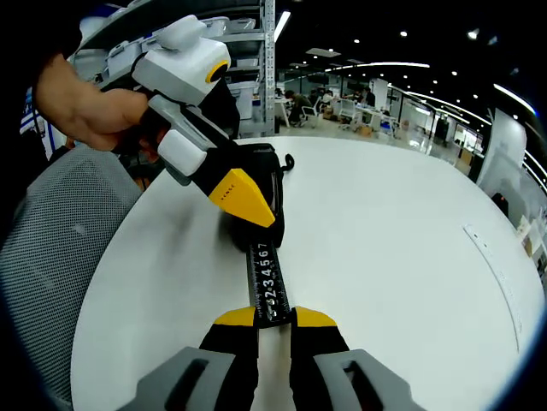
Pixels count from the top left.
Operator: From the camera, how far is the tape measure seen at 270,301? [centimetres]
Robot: 11.2 cm
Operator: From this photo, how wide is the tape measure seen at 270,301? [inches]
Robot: 0.9 in
